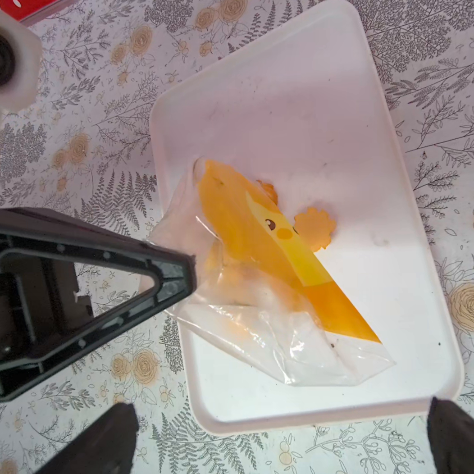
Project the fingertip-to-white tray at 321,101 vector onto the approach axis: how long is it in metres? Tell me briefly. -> About 0.291 m, forward only.
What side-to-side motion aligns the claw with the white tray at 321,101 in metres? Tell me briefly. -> About 0.040 m right.
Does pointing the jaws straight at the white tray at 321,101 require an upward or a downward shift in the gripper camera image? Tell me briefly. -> Move the hand up.
